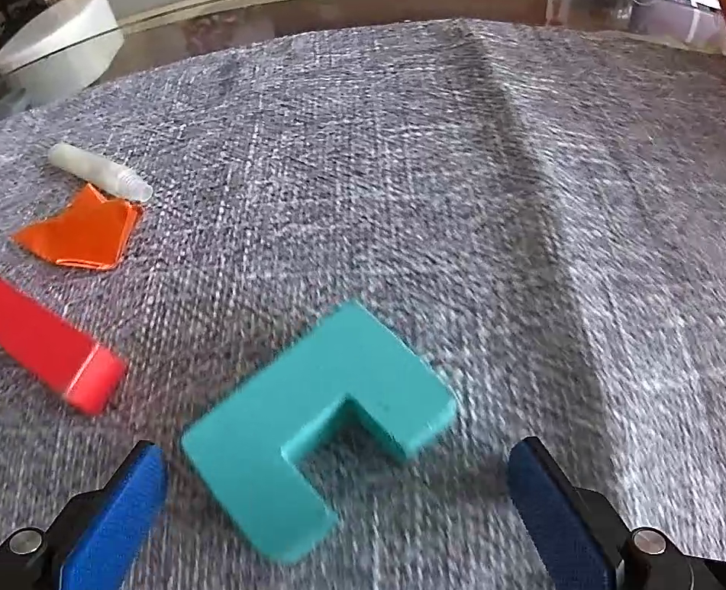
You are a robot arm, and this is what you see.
Guess how far the surface at (274,432) is from the lens. Measure in cm. Reply in plain English.
10.7 cm from the camera.
Let me know the depth of the surface at (479,551). Measure in cm. Reply in plain English.
Close to 10.5 cm.
Where along the depth axis is the teal block at (320,423), counting from the camera? Measure in cm. Reply in plain English. If it isn't there, say "absent".
10.9 cm.
